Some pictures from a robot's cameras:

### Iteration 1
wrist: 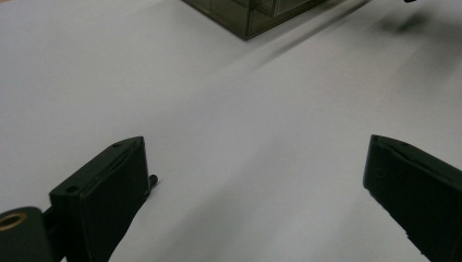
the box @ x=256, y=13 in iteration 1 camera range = 239 mm

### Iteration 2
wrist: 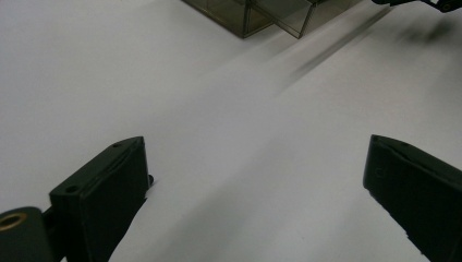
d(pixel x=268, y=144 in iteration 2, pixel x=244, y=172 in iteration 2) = 30 mm
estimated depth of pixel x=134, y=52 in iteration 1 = 235 mm
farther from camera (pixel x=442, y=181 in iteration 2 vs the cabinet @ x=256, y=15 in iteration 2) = The cabinet @ x=256, y=15 in iteration 2
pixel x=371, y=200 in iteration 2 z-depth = 155 mm
